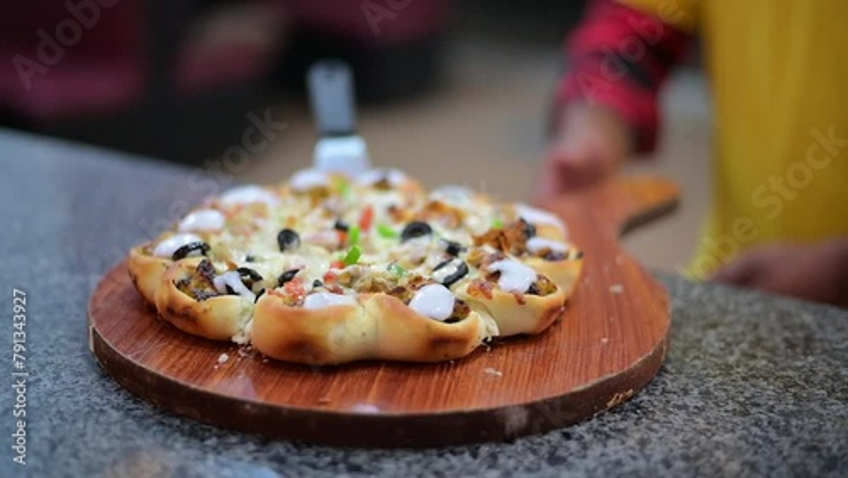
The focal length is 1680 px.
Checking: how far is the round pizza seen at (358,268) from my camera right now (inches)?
36.5 inches
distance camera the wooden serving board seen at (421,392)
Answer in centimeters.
86.0 centimeters
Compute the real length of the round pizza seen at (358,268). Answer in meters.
0.251 meters
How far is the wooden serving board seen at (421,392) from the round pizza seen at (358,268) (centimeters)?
9.7 centimeters
